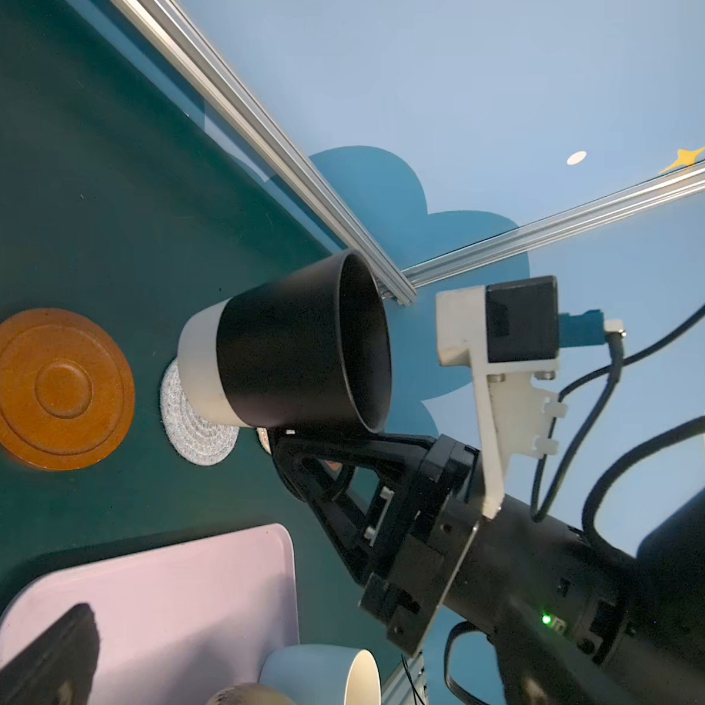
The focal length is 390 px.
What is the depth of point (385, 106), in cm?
48.8
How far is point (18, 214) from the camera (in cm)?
28.0
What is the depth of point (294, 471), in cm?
21.0
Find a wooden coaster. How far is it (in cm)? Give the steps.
Location: (54, 383)
Edges: (0, 443), (108, 335)
Span in pixels = sqrt((108 - 0)^2 + (443 - 335)^2) = 153 px
Real span: about 10.3 cm
Distance from the camera = focal length * real span / span in pixels = 390 * 10.3 / 153 = 26.3 cm
